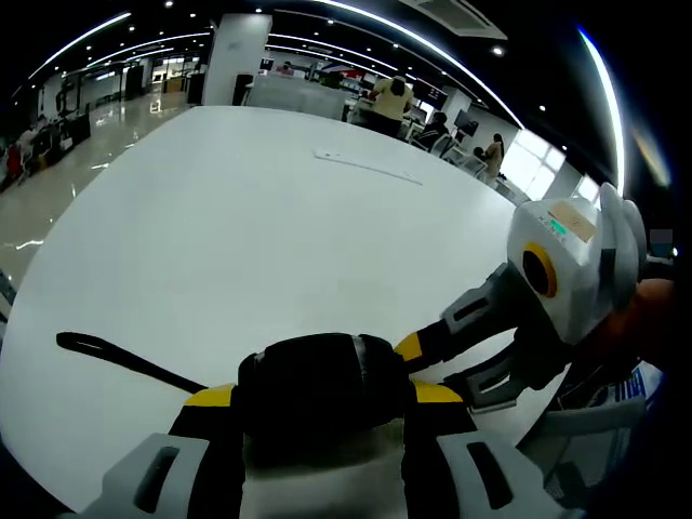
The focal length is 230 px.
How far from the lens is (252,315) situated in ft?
0.57

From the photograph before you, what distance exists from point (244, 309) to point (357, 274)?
0.12 meters

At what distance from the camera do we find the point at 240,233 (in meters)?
0.23

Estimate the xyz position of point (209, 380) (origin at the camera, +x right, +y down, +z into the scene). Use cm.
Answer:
(-8.8, 7.4, 13.1)

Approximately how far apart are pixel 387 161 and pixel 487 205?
36.1 cm

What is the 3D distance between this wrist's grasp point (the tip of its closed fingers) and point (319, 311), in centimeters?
8.3

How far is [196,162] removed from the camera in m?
0.30

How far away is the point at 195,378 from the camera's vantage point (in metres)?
0.13

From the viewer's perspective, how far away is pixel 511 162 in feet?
12.84

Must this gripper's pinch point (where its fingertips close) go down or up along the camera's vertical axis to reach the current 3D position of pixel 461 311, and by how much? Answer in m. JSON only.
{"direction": "up", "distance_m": 0.030}

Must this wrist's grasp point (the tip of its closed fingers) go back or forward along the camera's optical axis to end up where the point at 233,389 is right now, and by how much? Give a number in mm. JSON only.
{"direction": "back", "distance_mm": 28}

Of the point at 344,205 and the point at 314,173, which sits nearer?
the point at 344,205

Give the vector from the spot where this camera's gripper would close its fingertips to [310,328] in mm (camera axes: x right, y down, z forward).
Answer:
(-23, -15, 65)

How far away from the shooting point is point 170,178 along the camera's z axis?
259mm

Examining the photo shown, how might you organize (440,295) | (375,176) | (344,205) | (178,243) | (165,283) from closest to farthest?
(165,283) < (178,243) < (440,295) < (344,205) < (375,176)

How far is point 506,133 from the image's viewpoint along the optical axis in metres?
3.77

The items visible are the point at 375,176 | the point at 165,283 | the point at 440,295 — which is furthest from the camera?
the point at 375,176

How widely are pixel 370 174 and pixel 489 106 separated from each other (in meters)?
7.05

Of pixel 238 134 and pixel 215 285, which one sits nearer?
pixel 215 285

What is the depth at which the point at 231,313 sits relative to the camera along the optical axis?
169 millimetres

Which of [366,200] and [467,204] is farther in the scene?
[467,204]

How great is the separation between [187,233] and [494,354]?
0.37 metres

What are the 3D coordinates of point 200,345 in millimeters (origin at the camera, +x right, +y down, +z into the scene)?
(-100, 53, 145)

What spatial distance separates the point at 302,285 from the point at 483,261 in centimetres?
31.5

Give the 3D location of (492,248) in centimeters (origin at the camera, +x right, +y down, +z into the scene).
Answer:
(32.1, -5.3, 38.4)

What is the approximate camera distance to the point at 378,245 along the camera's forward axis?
27.2 cm

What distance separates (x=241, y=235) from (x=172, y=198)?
0.13 meters
